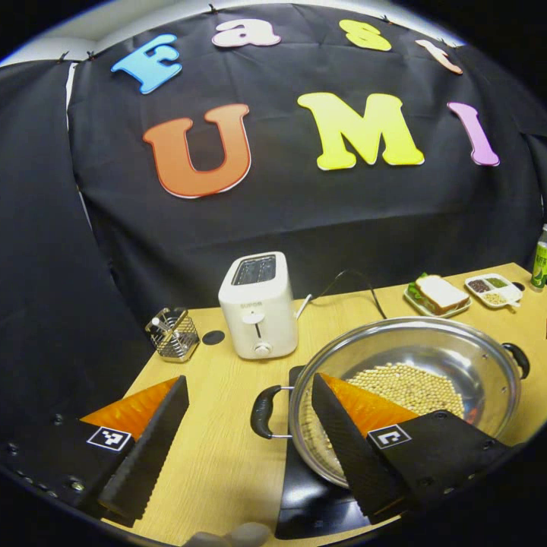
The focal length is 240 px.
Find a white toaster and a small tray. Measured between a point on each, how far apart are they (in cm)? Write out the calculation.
White toaster: at (254, 291), depth ≈ 41.3 cm
Small tray: at (423, 310), depth ≈ 46.6 cm
Offset in the image plane ≈ 40.3 cm
Depth offset = 46.6 − 41.3 = 5.3 cm
Total distance = √(offset in the image plane² + depth offset²) = √(40.3² + 5.3²) = 40.6 cm
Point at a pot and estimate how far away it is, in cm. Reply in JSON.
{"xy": [436, 344], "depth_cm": 26.7}
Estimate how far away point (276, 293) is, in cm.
40.0
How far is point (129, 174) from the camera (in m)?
0.603
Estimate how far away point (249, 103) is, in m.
0.524
